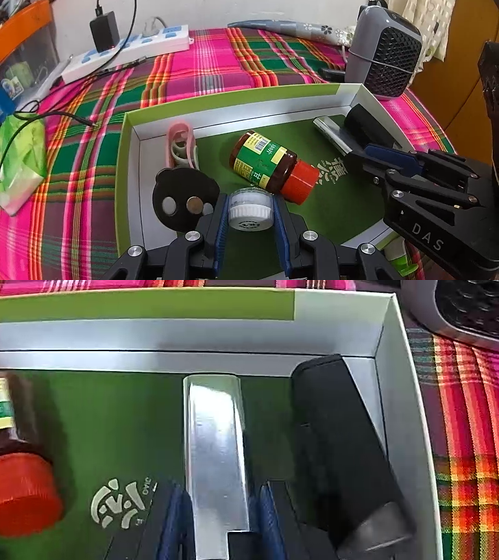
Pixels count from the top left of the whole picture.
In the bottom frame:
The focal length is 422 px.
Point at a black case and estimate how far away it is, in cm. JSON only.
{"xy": [343, 436], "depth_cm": 11.9}
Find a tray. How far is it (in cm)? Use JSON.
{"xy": [96, 307], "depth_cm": 16.4}
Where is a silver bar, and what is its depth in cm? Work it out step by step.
Position in the image: (216, 436)
Opposite edges: (185, 471), (244, 466)
Size in pixels = sqrt((244 - 185)**2 + (471 - 466)**2) = 59 px
True size ~ 1.9 cm
Depth = focal length * true size / size in pixels = 422 * 1.9 / 59 = 13.6 cm
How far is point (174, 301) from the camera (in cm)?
15.8
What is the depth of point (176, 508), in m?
0.11
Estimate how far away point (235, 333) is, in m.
0.17
